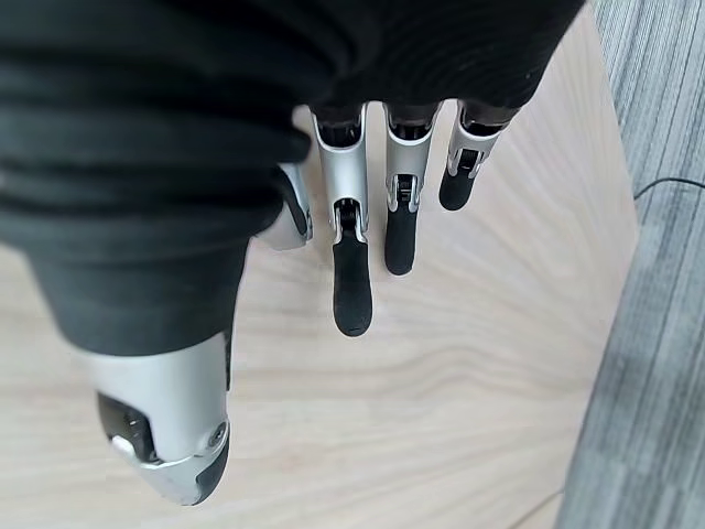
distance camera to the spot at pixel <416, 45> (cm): 6.3
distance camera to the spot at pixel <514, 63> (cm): 7.3
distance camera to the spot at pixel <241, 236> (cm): 6.0
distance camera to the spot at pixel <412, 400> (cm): 26.4
